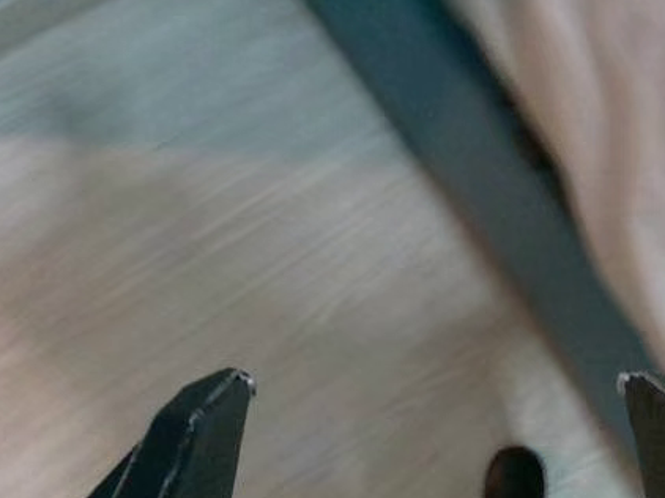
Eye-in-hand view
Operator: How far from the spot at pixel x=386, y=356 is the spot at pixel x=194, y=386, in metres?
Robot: 0.58
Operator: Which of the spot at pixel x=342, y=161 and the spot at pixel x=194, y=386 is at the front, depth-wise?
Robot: spot at pixel x=194, y=386
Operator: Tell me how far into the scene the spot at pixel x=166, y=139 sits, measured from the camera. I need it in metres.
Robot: 0.69
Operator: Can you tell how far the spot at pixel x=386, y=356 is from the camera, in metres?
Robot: 0.67
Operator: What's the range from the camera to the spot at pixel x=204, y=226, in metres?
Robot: 0.68
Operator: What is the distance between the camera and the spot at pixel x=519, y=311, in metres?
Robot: 0.69
